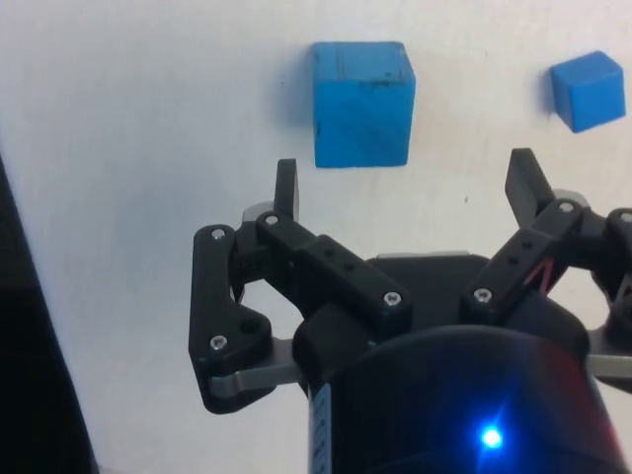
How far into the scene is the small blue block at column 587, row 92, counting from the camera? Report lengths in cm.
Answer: 32.6 cm.
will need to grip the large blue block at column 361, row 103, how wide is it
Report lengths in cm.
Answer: 5.0 cm.
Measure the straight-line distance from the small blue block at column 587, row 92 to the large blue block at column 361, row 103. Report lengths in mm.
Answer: 126 mm.
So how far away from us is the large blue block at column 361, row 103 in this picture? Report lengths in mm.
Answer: 300 mm.
